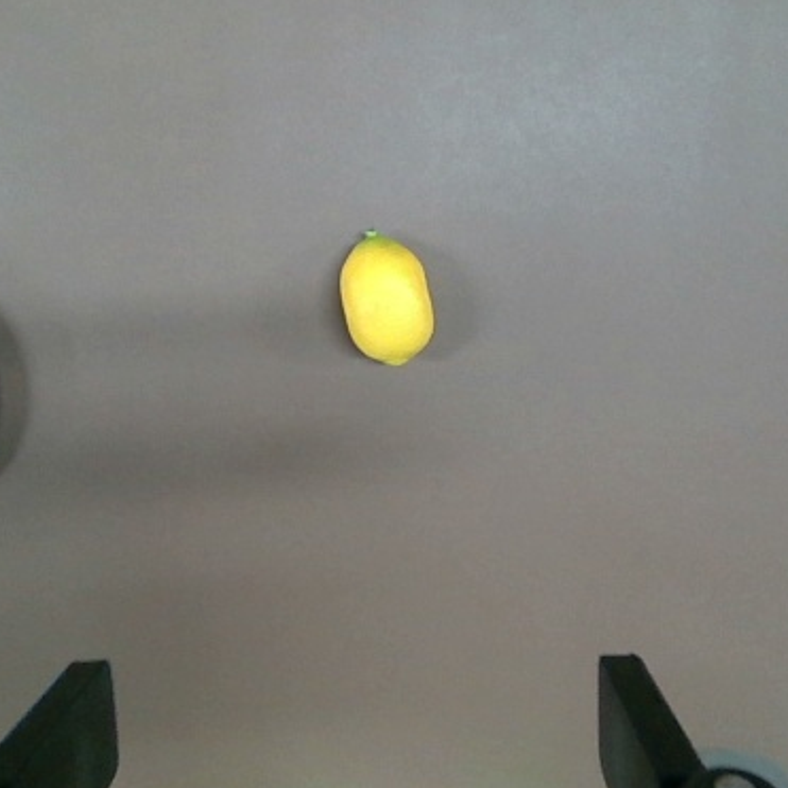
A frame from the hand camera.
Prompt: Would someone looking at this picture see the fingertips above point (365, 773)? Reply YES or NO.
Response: YES

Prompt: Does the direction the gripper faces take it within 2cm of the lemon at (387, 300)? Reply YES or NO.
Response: NO

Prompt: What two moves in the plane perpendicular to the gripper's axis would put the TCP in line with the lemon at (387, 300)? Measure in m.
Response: left by 0.002m, up by 0.060m

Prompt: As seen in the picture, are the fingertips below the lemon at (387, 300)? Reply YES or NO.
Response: YES

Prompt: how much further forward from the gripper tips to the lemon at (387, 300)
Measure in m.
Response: 0.389m

